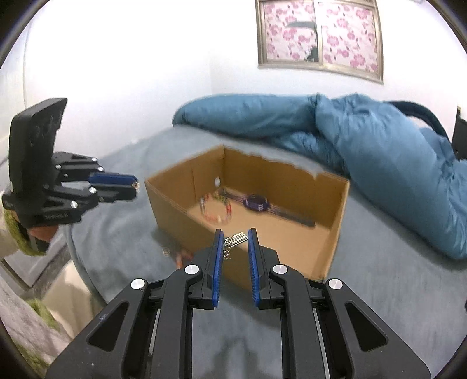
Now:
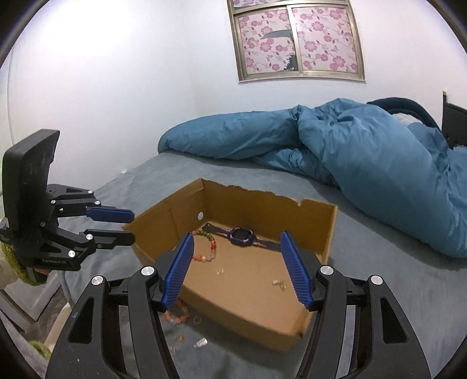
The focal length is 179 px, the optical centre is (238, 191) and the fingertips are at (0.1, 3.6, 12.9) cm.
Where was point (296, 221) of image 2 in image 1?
[309, 193]
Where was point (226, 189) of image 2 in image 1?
[246, 158]
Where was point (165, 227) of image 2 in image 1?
[185, 187]
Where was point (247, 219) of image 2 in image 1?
[263, 187]
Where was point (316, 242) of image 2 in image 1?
[326, 215]
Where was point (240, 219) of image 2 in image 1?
[256, 187]
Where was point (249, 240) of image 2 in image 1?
[263, 207]
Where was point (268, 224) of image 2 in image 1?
[283, 194]
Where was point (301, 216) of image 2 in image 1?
[315, 190]
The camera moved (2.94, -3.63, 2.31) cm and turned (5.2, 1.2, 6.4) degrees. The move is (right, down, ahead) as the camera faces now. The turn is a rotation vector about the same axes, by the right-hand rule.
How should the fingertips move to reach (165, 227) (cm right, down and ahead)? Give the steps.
In image 1: (185, 187)
Lens distortion: too large to triangulate
Depth by eye ≈ 33.3 cm
Right of the camera ≈ -14.6 cm
Down from the camera ≈ 7.3 cm
Offset = (right, down, depth) − fingertips = (-14.6, 7.3, 33.3) − (0.1, 3.6, 12.9) = (-14.7, 3.7, 20.4) cm
If I closed now, would that point be between the fingertips? no
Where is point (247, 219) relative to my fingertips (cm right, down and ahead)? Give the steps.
In image 1: (263, 187)
Lens distortion: small
Without the rotation = (263, 187) rotated by (-5.2, -1.2, -6.4) degrees = (260, 201)
Shift in y = 201 − 219 = -18 px
Pixels from centre = 201 − 191 = 10 px
Depth = (focal length × move down − pixels from centre × move ahead) / shift = (179 × (-3.63) − 10 × 2.31) / (-18) = (-649.77 − 23.1) / (-18) = -672.87 / (-18) = 37.4 cm
Right of the camera = (x − centre x) × depth / focal length = (247 − 238) × 37.4 / 179 = 1.9 cm
Down from the camera = (y − centre y) × depth / focal length = (219 − 191) × 37.4 / 179 = 5.9 cm
Offset = (right, down, depth) − fingertips = (1.9, 5.9, 37.4) − (0.1, 3.6, 12.9) = (1.8, 2.3, 24.5) cm
If I closed now, would that point be between the fingertips? no
